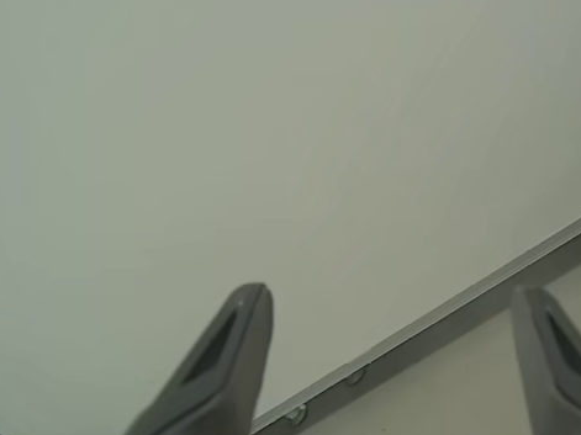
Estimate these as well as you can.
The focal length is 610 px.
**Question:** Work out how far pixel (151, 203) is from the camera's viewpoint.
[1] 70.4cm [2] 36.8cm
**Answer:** 1

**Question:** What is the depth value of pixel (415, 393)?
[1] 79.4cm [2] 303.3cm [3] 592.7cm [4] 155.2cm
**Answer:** 1

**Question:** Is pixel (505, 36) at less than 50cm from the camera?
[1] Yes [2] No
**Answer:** 2

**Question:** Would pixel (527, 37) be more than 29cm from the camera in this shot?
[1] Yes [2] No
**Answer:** 1

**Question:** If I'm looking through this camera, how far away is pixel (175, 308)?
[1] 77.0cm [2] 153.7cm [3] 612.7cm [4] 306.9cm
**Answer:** 1

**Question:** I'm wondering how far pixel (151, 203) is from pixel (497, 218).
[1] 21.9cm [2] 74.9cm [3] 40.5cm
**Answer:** 3

